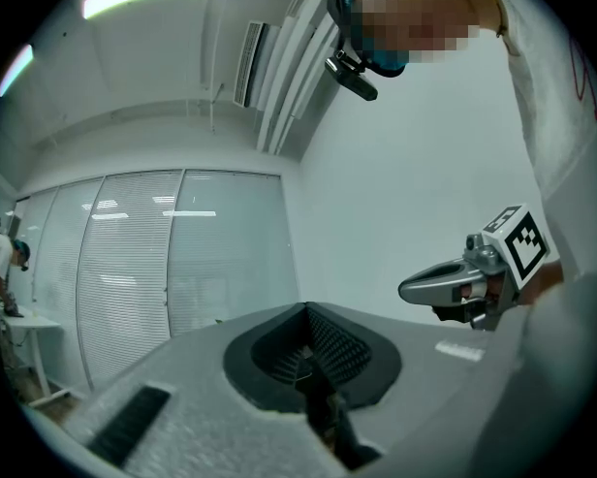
Say whether pixel 330,157 is located less than 2300 millimetres from the camera that shot this. -> Yes
Which is closer: pixel 391,147, pixel 173,253? -> pixel 391,147
Give me the depth of pixel 177,281. In mm, please. -> 1127
